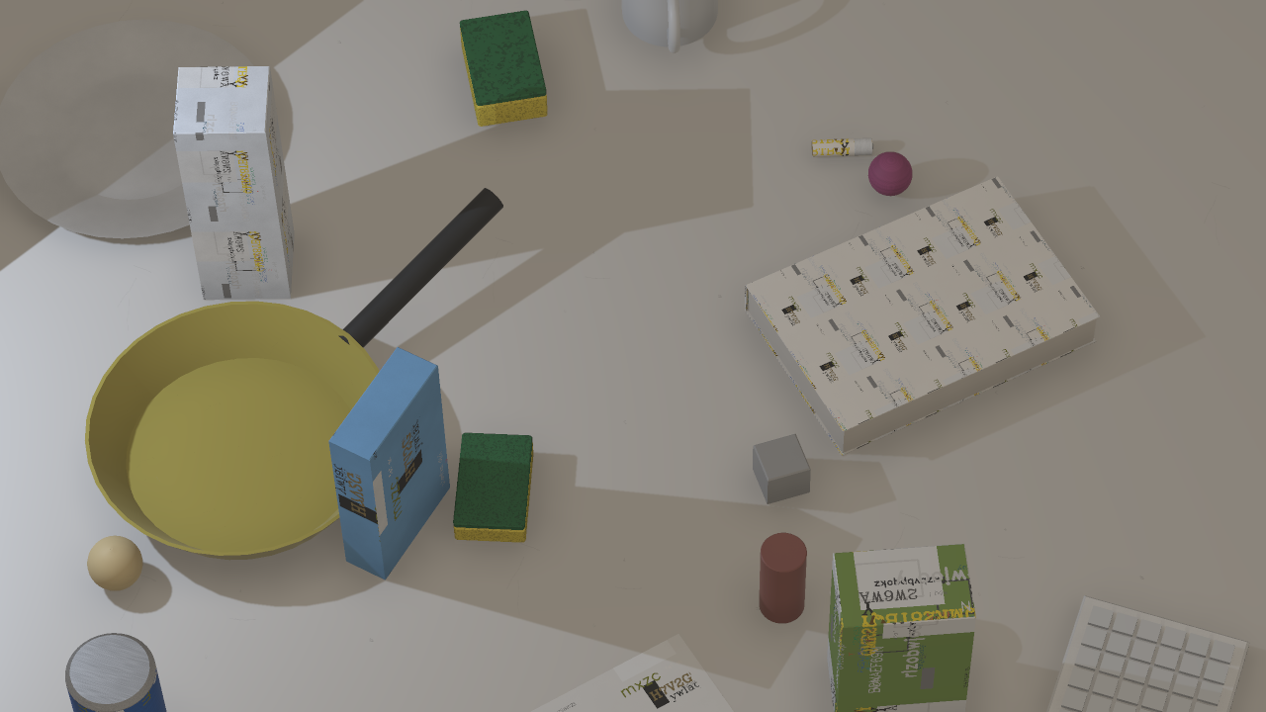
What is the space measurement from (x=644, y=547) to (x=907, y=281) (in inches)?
12.35

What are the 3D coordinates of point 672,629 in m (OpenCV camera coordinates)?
(0.030, 0.210, 2.892)

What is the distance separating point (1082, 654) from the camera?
9.366 feet

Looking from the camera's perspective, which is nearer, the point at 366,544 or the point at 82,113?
the point at 366,544

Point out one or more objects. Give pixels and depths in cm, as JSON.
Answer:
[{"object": "battery", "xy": [842, 147], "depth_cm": 314.1}, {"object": "ball", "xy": [890, 173], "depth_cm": 309.9}]

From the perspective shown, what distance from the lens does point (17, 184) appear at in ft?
10.26

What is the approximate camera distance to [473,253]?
309.9 cm

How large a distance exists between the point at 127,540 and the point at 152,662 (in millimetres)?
183

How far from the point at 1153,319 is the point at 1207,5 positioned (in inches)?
13.33

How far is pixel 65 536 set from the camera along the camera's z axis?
9.671ft

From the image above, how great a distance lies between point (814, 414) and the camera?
3.00m

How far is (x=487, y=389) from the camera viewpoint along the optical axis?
302.2cm

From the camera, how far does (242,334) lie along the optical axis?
3029 mm

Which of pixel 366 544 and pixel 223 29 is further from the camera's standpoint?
pixel 223 29

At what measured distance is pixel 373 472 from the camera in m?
2.80

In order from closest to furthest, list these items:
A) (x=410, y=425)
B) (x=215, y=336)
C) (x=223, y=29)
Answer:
(x=410, y=425) < (x=215, y=336) < (x=223, y=29)

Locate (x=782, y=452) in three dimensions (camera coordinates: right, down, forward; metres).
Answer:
(0.117, 0.075, 2.941)

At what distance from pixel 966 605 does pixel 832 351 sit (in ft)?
1.11
